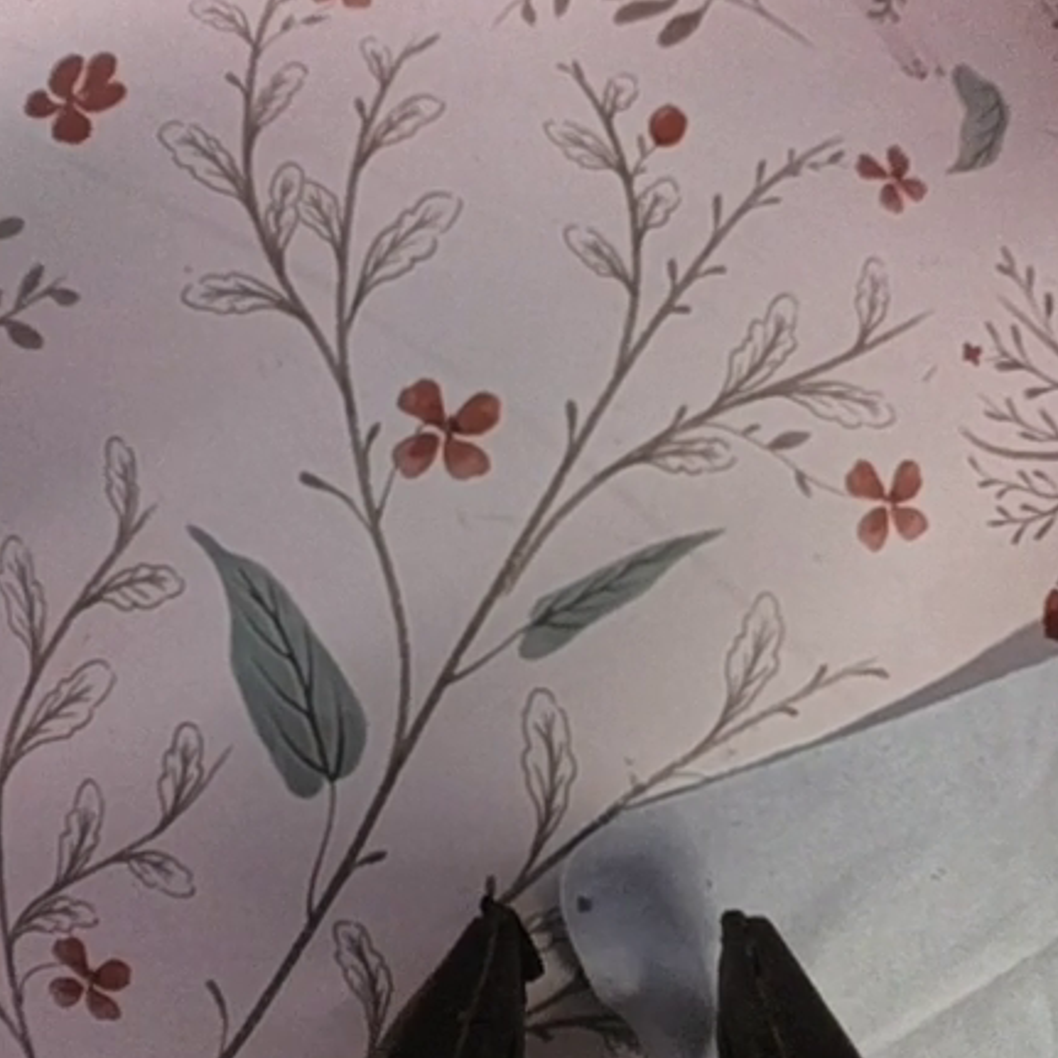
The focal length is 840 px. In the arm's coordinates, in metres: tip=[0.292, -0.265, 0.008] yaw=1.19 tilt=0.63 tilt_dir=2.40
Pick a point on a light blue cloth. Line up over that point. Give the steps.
Light blue cloth: at (1010, 872)
Where the gripper would land: (612, 940)
Offset right in the image: about 0.063 m
Offset up in the image: about 0.002 m
Image right, in the arm's axes = (cos(yaw), sin(yaw)) = (cos(1.19), sin(1.19)) = (0.372, 0.928)
Image up, in the arm's axes = (-sin(yaw), cos(yaw)) = (-0.928, 0.372)
Move = offset right * image right + offset up * image up = 0.063 * (0.372, 0.928) + 0.002 * (-0.928, 0.372) = (0.022, 0.059) m
Target = tip + move = (0.292, -0.265) + (0.022, 0.059) = (0.314, -0.206) m
Distance to move = sqrt(0.022^2 + 0.059^2) = 0.063 m
Already lined up (within 0.02 m)? 0.063 >= 0.02, so no
